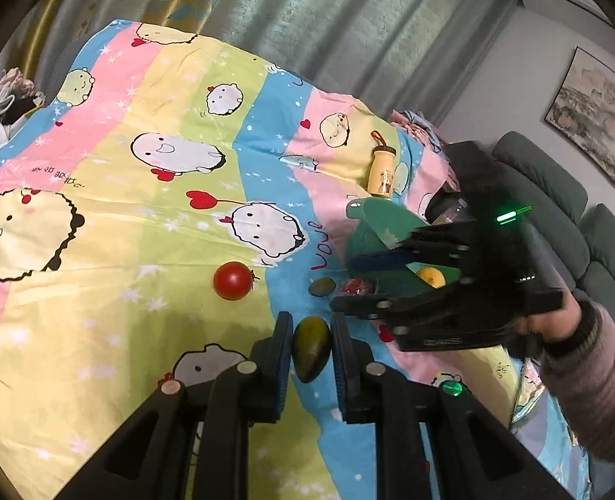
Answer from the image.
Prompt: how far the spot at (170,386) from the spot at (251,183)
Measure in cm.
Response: Just about 35.4cm.

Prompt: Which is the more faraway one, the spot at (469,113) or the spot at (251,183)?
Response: The spot at (469,113) is further away.

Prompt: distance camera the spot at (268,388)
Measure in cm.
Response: About 7.2cm from the camera.

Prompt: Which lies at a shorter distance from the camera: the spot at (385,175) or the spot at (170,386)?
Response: It's the spot at (170,386).

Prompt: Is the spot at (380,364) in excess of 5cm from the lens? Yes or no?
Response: Yes.

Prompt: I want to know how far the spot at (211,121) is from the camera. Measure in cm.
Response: 44.4cm, roughly.

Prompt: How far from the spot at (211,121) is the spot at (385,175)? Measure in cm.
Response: 44.2cm

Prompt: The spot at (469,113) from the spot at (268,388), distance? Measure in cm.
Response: roughly 172.4cm

